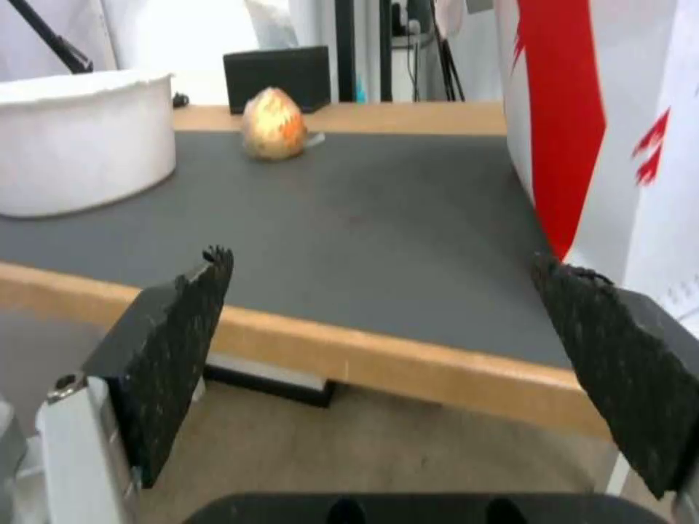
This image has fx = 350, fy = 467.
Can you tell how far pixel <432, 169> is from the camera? It's roughly 17.7 inches from the lens.
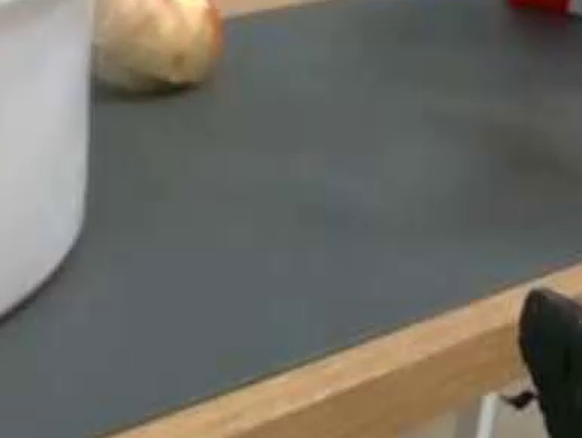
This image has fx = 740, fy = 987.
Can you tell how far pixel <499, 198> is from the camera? It's roughly 14.7 inches from the lens.
